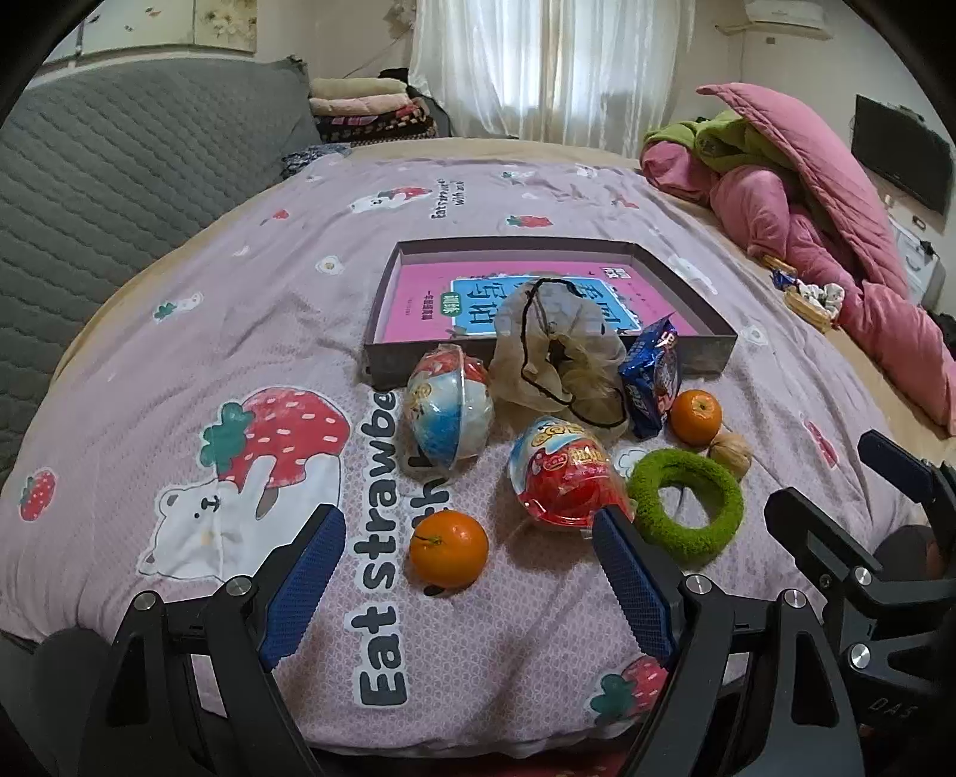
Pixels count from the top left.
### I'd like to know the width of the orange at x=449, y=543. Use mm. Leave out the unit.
36

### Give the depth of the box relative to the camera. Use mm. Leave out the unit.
361

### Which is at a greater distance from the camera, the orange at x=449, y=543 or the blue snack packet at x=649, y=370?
blue snack packet

